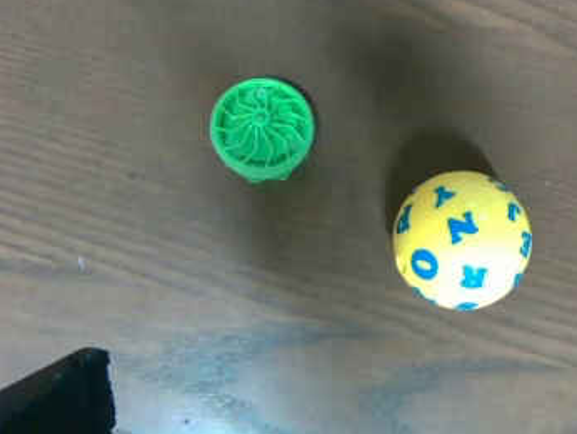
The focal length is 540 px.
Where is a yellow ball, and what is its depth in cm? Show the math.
Position in the image: (461, 231)
Endpoints: (413, 191), (511, 289)
Size in the image = sqrt((511 - 413)**2 + (289 - 191)**2) = 139 px
Physical size ~ 6.2 cm
Distance = focal length * physical size / size in the image = 540 * 6.2 / 139 = 24.1 cm
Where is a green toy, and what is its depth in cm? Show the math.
Position in the image: (260, 117)
Endpoints: (226, 91), (299, 164)
Size in the image = sqrt((299 - 226)**2 + (164 - 91)**2) = 103 px
Physical size ~ 5.3 cm
Distance = focal length * physical size / size in the image = 540 * 5.3 / 103 = 27.8 cm
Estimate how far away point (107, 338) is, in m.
0.266
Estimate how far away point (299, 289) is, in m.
0.282
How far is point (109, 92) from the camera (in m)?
0.291
